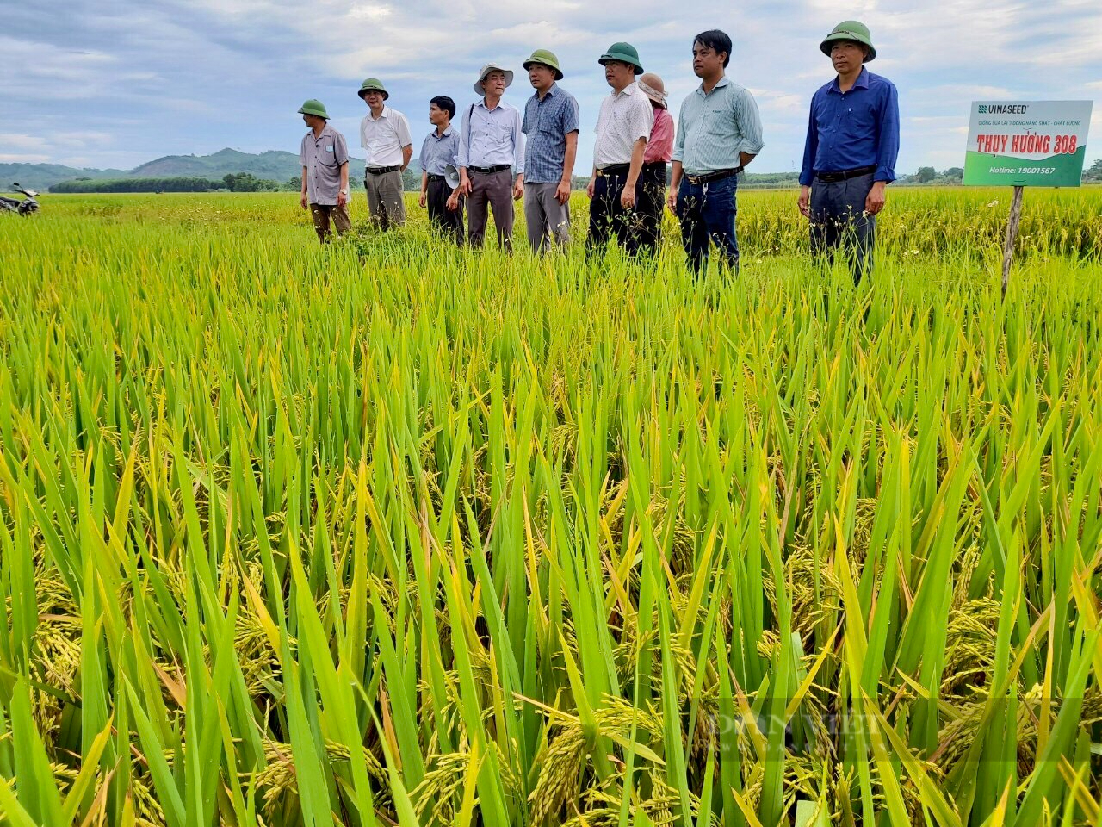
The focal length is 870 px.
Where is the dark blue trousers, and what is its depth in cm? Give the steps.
Pixel: (843, 221)
Opposite edges: (834, 181), (857, 282)
Span in pixels = √((857 - 834)² + (282 - 181)²) = 104 px
Real span ≈ 49.0 cm
Distance = focal length · real span / span in pixels = 870 · 49.0 / 104 = 409.9 cm
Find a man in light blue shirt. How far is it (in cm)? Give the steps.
Pixel: (712, 153)
Opposite edges: (699, 272), (721, 32)
Span in pixels = √((721 - 699)² + (272 - 32)²) = 241 px
Real span ≈ 120.7 cm
Distance = focal length · real span / span in pixels = 870 · 120.7 / 241 = 435.7 cm
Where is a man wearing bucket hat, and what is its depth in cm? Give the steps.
Pixel: (849, 150)
Opposite edges: (853, 278), (855, 20)
Span in pixels = √((855 - 853)² + (278 - 20)²) = 258 px
Real span ≈ 120.6 cm
Distance = focal length · real span / span in pixels = 870 · 120.6 / 258 = 406.7 cm
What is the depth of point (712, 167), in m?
4.349
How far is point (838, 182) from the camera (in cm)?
420.0
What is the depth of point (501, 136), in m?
5.386
